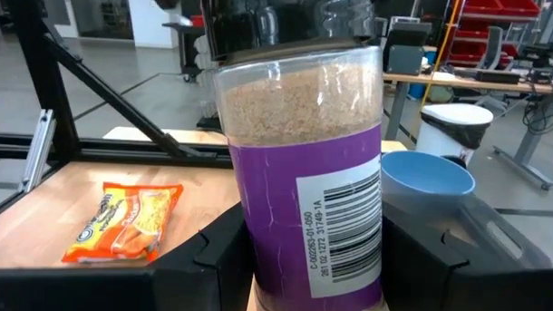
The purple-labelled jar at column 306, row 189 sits 7.0 cm from the camera.
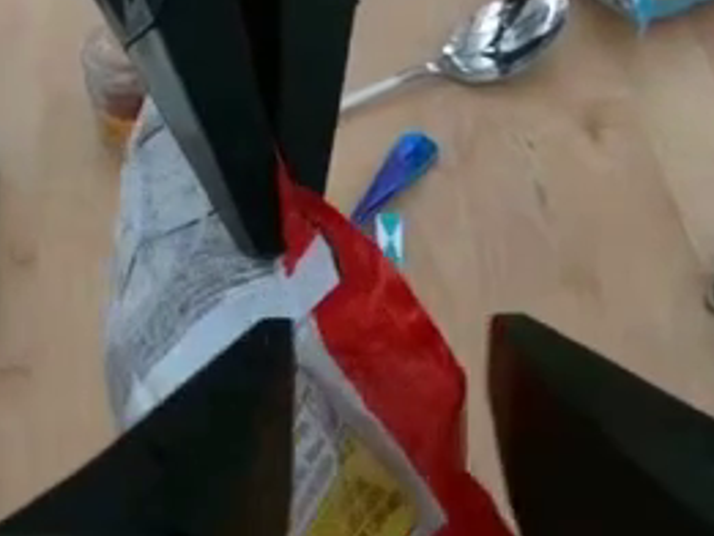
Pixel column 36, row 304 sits 35.3 cm from the camera.
